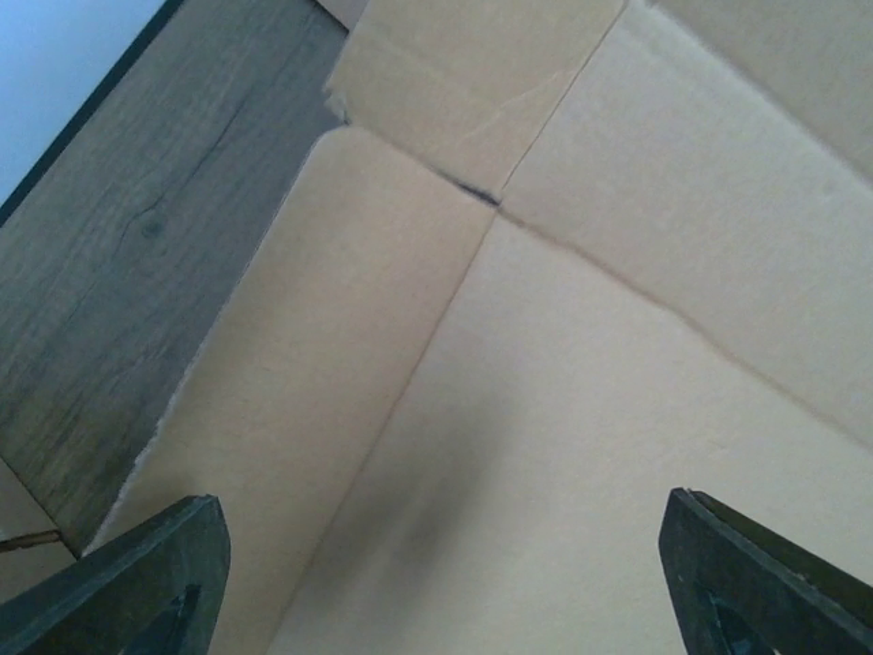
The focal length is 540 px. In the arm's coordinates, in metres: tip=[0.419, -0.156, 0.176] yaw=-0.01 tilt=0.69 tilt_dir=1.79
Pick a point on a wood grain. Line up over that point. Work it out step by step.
Wood grain: at (131, 242)
Going straight down, the gripper lands at: (511, 483)
Error right in the image ≈ -0.218 m
Error up in the image ≈ 0.139 m
Image right, in the arm's axes = (cos(yaw), sin(yaw)) = (cos(-0.01), sin(-0.01)) = (1.000, -0.010)
Image up, in the arm's axes = (-sin(yaw), cos(yaw)) = (0.010, 1.000)
Move = error right × image right + error up × image up = -0.218 × (1.000, -0.010) + 0.139 × (0.010, 1.000) = (-0.217, 0.141) m
New position = tip + move = (0.419, -0.156) + (-0.217, 0.141) = (0.202, -0.015) m
Length of the move = √((-0.217)² + 0.141²) = 0.259 m
Lined up to begin with (within 0.02 m)? 0.259 ≥ 0.02, so no
